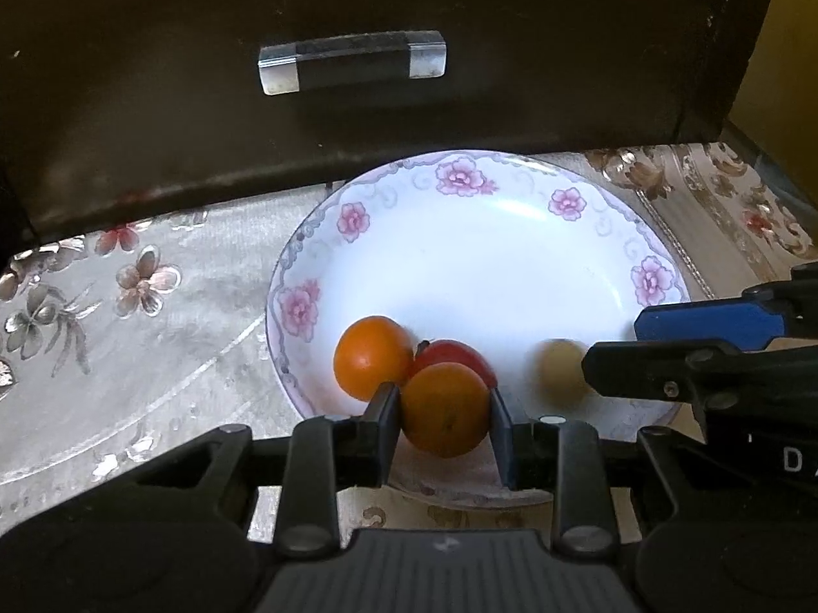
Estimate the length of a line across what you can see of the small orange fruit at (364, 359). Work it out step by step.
Physical span ~ 3.2 cm
Endpoints: (334, 375), (409, 337)
Span in the image = sqrt((409 - 334)**2 + (375 - 337)**2) = 84 px
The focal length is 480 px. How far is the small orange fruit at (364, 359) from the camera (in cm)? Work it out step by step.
Depth = focal length * physical span / span in the image = 480 * 3.2 / 84 = 18.3 cm
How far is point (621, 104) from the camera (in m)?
0.278
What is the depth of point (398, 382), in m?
0.176
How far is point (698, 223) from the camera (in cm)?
27.4
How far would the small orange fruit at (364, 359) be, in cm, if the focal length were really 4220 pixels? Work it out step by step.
Depth = focal length * physical span / span in the image = 4220 * 3.2 / 84 = 160.8 cm
